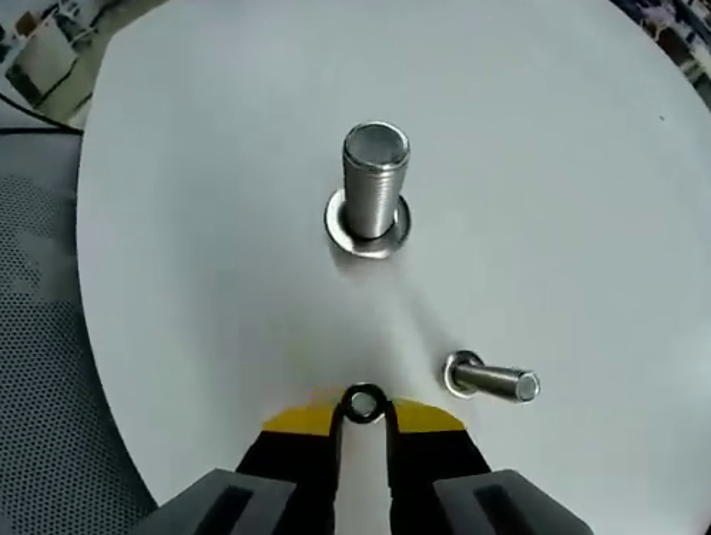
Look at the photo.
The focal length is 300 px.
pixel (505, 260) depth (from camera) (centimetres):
14
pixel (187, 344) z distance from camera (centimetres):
12
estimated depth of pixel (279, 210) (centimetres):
14
